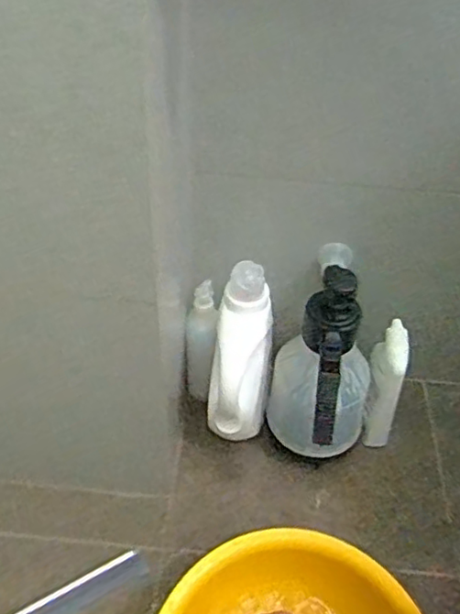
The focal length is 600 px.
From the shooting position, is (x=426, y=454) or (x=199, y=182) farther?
(x=426, y=454)

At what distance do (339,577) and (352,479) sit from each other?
21.0 cm

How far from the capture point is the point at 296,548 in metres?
0.739

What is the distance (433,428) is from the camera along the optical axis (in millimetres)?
975

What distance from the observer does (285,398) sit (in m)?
0.864

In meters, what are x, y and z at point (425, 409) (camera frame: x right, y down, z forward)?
(0.317, 0.163, 0.990)

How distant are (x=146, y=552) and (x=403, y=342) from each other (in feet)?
1.462

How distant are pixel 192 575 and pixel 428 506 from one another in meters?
0.381

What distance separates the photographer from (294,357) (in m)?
0.841

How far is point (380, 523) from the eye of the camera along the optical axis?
0.893 m

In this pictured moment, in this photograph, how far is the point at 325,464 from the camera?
929 millimetres

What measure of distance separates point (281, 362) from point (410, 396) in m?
0.257

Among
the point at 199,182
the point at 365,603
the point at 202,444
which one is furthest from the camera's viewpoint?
the point at 202,444

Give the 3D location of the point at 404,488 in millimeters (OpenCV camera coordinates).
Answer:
(260, 267, 923)

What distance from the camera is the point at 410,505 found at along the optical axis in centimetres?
91.0

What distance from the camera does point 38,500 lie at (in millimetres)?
888

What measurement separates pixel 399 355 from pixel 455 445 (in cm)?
24.1

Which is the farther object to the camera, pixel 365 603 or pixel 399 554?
pixel 399 554

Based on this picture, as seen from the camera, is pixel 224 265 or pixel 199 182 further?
pixel 224 265

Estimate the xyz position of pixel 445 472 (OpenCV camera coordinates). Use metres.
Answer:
(0.328, 0.248, 0.939)

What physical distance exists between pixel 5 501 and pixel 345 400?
50.2cm

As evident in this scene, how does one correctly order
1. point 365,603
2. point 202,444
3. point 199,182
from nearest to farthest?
1. point 365,603
2. point 199,182
3. point 202,444

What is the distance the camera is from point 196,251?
2.953 feet
